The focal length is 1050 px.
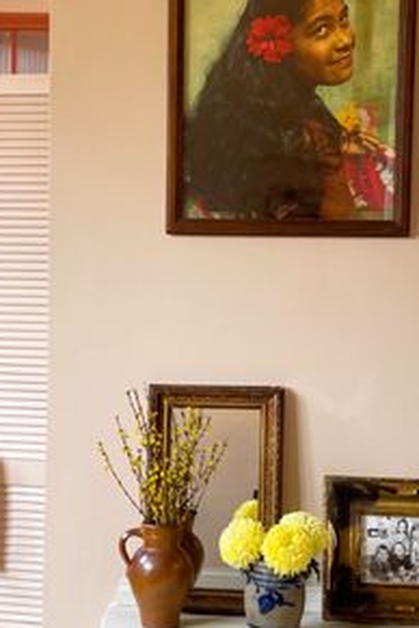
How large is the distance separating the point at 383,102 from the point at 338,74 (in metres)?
0.14

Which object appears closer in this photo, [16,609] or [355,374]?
[355,374]

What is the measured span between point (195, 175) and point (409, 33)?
665mm

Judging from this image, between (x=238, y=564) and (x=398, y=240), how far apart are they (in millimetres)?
944

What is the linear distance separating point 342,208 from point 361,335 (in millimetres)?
344

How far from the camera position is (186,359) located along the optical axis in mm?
2855

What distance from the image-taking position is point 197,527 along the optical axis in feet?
9.41

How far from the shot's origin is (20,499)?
3455mm

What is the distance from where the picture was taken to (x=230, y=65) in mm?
2788

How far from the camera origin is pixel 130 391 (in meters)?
2.87

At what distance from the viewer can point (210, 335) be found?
285 centimetres

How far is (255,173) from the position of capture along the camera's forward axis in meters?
2.79

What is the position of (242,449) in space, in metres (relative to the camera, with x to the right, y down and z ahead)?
(0.09, 0.37, 2.84)

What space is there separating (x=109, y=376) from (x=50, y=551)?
1.70ft

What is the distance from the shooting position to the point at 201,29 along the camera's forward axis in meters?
2.80

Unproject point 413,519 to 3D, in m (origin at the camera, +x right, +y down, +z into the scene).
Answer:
(0.54, 0.54, 2.75)

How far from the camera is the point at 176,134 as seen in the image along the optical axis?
279 cm

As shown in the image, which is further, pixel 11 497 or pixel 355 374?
pixel 11 497

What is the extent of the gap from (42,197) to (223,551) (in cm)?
142

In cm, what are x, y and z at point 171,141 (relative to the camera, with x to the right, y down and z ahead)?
(-10, -46, 279)

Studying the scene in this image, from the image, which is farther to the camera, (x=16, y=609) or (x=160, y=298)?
(x=16, y=609)
